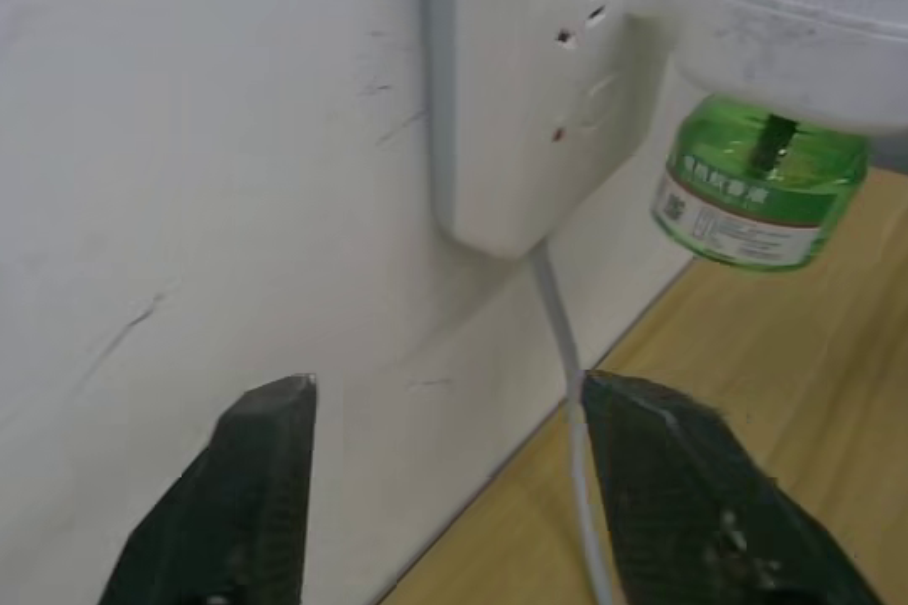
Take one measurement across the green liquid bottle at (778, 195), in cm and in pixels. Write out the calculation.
Real span ≈ 4.4 cm
Opposite edges: (666, 163), (842, 214)
Apparent span = √((842 − 666)² + (214 − 163)²) = 183 px
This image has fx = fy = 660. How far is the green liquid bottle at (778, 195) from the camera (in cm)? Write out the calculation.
Depth = focal length × real span ÷ apparent span = 660 × 4.4 ÷ 183 = 15.9 cm
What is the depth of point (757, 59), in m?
0.133
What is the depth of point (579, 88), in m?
0.169
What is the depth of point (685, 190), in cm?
17.1
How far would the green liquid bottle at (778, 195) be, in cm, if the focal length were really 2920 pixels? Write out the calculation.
Depth = focal length × real span ÷ apparent span = 2920 × 4.4 ÷ 183 = 70.2 cm
